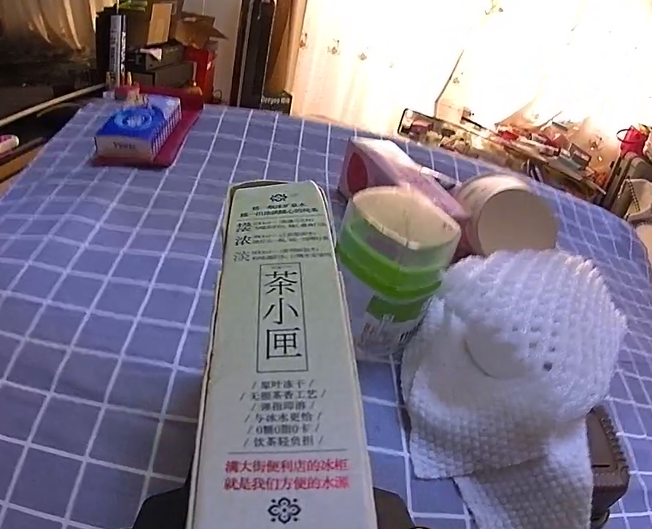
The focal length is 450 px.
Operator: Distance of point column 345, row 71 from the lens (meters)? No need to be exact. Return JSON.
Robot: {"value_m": 2.6}
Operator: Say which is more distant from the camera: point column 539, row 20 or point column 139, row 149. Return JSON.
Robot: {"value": "point column 539, row 20"}
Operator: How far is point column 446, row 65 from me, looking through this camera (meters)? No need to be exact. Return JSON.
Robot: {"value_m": 2.5}
